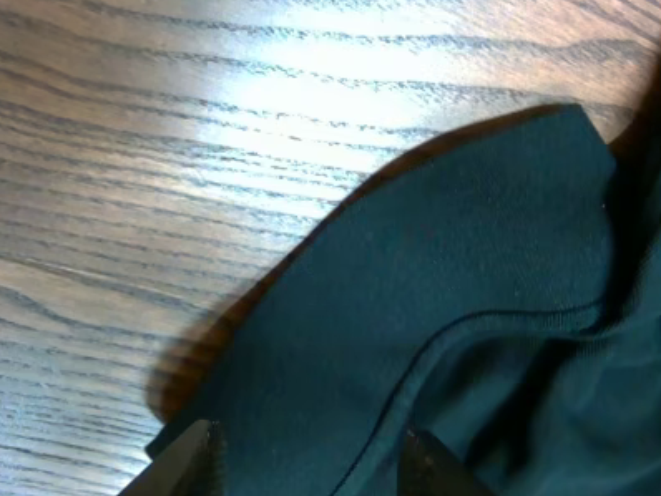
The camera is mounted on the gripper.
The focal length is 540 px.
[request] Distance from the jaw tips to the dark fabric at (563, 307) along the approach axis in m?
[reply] 0.080
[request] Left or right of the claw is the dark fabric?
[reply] right
